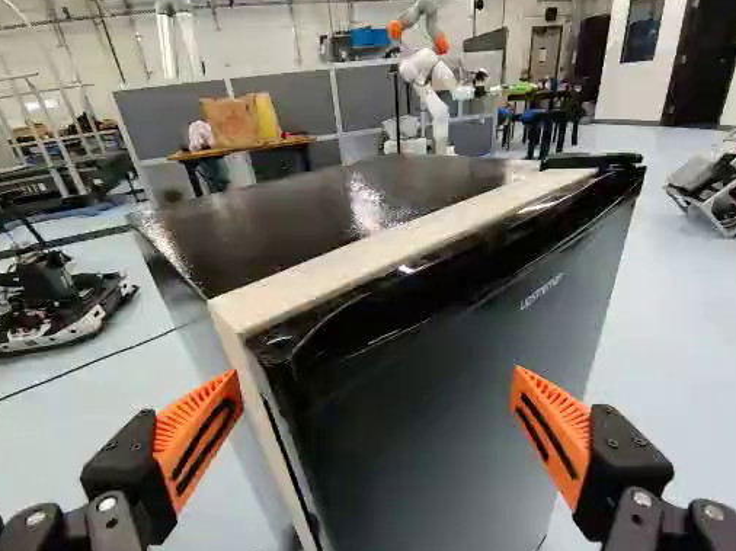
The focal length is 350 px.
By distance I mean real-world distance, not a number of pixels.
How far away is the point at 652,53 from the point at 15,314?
28.060 feet

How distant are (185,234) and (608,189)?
41.0cm

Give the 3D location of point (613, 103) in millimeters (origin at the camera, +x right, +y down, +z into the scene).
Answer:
(4590, -3202, 6546)

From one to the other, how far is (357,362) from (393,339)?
25 millimetres

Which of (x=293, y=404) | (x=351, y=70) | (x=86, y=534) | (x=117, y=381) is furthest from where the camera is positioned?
(x=351, y=70)

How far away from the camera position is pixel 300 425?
16.0 centimetres

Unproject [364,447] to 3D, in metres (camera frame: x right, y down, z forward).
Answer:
(-0.002, 0.100, 0.194)

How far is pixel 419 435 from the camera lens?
22.7 cm

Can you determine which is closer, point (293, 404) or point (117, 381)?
point (293, 404)

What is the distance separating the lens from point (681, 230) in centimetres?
214.6

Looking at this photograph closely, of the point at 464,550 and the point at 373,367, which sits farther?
the point at 464,550

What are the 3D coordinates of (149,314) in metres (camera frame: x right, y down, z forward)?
(-1.167, 0.214, 1.861)

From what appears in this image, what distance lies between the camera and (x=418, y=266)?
8.33 inches

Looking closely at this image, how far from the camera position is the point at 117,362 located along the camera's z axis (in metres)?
1.485

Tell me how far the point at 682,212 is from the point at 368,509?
3192 millimetres

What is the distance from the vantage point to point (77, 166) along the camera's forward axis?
468.1cm

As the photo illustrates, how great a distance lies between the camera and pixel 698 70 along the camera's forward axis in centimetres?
523.5

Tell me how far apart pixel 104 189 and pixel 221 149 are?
10.883 ft

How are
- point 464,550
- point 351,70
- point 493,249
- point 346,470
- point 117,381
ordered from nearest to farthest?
point 346,470, point 493,249, point 464,550, point 117,381, point 351,70

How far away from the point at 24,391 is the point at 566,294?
1937mm

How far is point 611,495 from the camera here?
0.103 m

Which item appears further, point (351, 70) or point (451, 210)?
point (351, 70)

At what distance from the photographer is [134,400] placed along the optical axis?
1.255 metres
